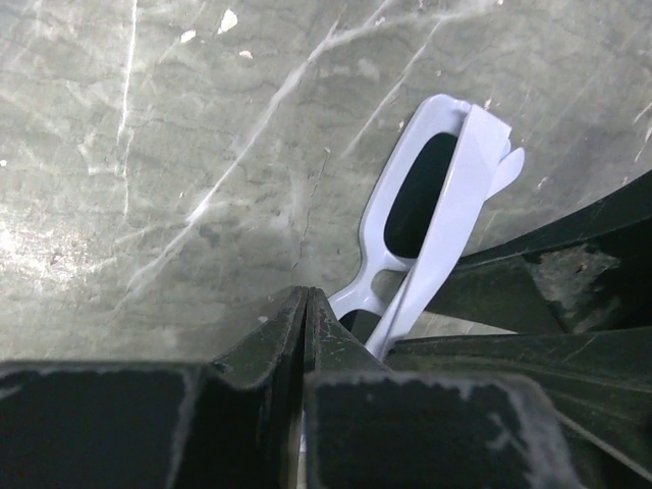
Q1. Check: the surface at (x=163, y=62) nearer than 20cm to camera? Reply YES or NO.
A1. YES

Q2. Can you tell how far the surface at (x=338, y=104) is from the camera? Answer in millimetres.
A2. roughly 138mm

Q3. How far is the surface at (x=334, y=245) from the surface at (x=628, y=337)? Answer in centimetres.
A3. roughly 9.4cm

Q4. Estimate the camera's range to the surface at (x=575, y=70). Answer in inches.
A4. roughly 6.5in

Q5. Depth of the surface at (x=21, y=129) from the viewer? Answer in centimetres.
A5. roughly 11.3cm

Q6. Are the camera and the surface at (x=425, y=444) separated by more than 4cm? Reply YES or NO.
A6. NO

